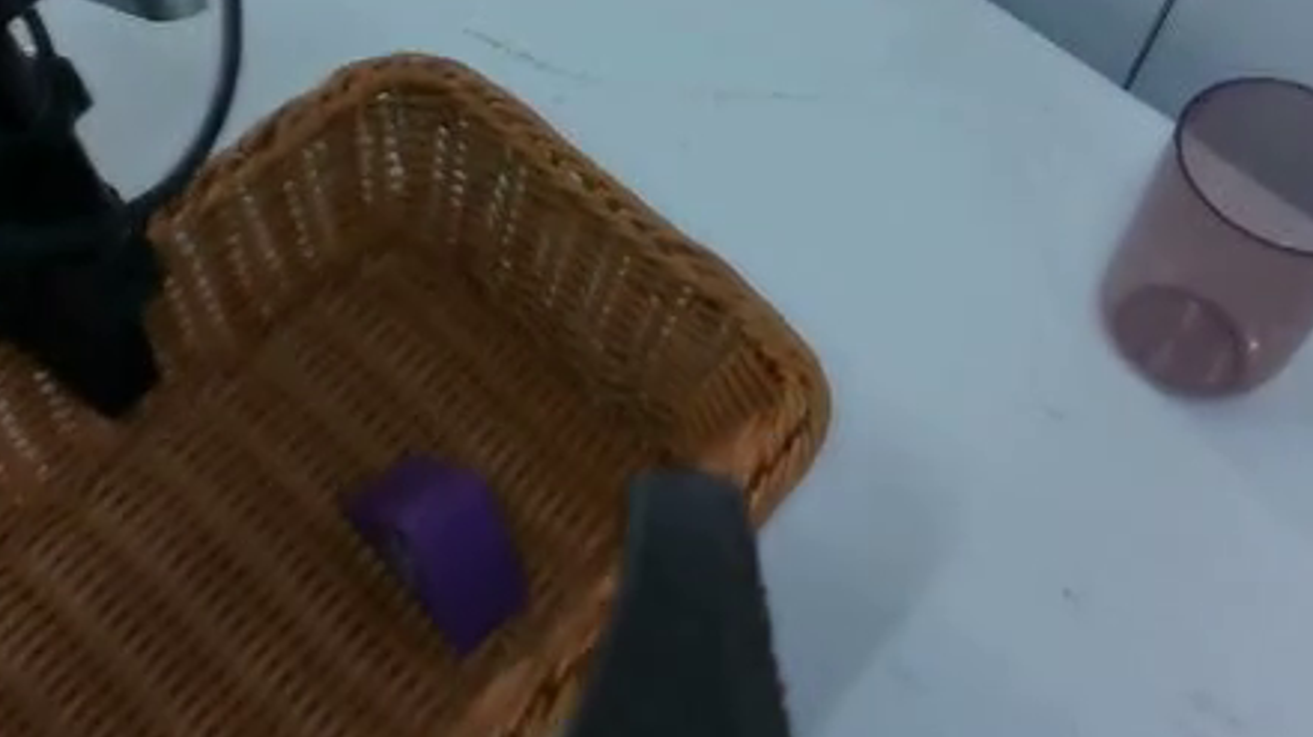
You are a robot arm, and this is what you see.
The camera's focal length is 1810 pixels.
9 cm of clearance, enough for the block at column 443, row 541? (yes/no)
Yes
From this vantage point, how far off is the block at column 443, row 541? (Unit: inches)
21 in
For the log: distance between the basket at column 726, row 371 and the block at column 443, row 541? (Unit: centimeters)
10 cm
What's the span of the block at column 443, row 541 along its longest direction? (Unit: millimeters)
58 mm
